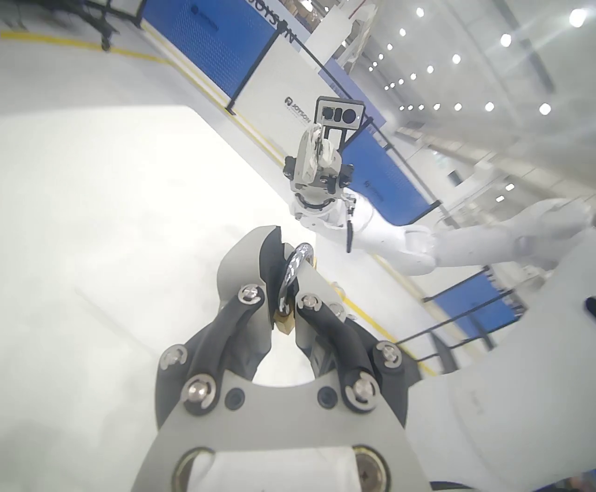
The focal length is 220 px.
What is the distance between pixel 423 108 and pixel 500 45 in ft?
7.479

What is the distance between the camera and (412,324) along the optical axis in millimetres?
3031

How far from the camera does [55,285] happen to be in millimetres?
221

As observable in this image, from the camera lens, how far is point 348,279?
97.94 inches

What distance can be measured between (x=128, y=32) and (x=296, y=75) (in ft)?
6.531

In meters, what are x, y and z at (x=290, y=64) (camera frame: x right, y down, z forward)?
(0.022, -2.147, 2.552)

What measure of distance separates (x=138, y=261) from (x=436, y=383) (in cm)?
59.8

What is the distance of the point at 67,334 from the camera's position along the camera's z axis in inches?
8.15

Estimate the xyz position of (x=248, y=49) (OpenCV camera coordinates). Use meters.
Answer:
(-0.483, -2.343, 2.540)

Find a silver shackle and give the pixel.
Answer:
(293, 267)

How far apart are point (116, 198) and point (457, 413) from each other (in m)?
0.677

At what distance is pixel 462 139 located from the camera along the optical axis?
5277 mm

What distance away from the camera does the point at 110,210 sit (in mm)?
316

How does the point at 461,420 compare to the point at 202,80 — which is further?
the point at 202,80

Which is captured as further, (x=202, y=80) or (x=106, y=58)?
(x=202, y=80)

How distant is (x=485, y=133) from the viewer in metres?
4.831

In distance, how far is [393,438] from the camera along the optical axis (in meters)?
0.054

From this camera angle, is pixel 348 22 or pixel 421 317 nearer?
pixel 421 317
